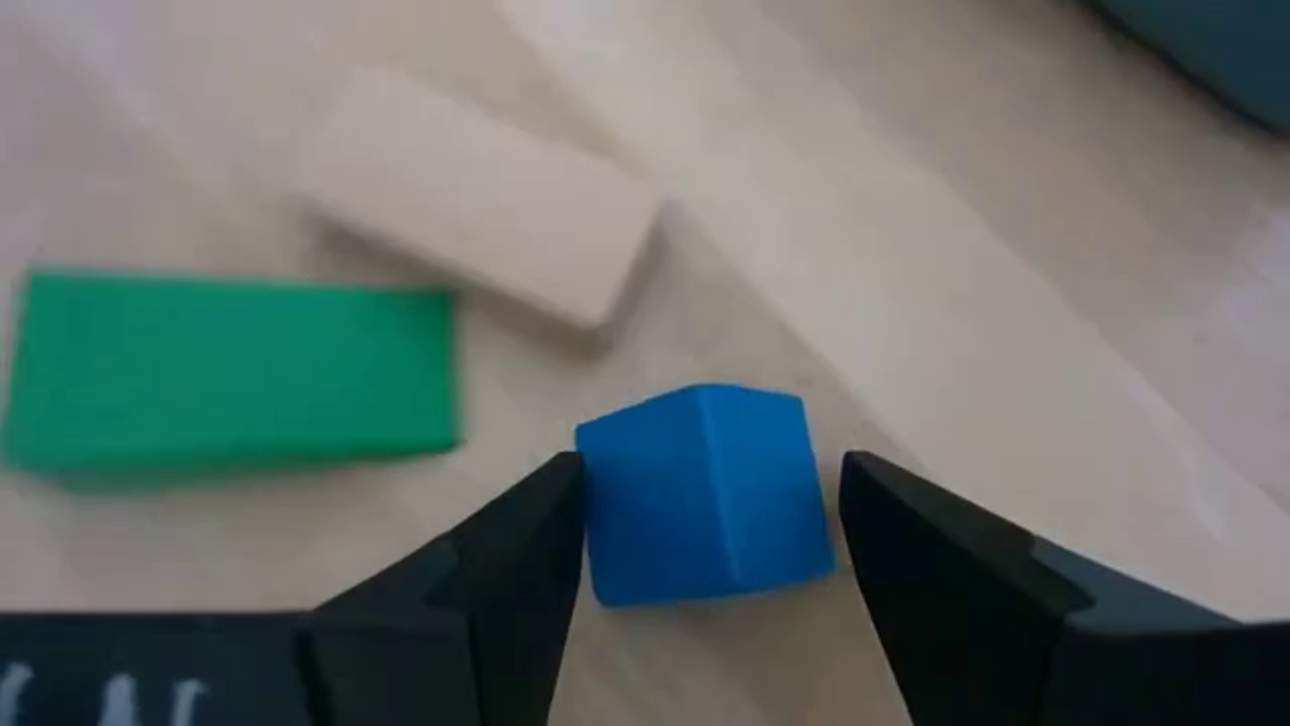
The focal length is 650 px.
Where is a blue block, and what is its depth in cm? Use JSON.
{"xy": [706, 501], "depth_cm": 8.4}
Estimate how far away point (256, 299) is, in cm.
9.3
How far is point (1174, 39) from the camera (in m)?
0.122
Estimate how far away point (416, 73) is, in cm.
11.7
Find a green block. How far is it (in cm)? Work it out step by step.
Location: (190, 376)
Endpoints: (229, 469), (239, 280)
Span in pixels = √((239 - 229)² + (469 - 280)²) = 189 px
Actual span ≈ 2.7 cm
Distance from the camera = focal length · actual span / span in pixels = 650 · 2.7 / 189 = 9.3 cm
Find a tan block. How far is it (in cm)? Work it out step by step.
Location: (521, 214)
Endpoints: (316, 131), (636, 263)
Span in pixels = √((636 - 316)² + (263 - 131)²) = 346 px
Actual span ≈ 5.2 cm
Distance from the camera = focal length · actual span / span in pixels = 650 · 5.2 / 346 = 9.8 cm
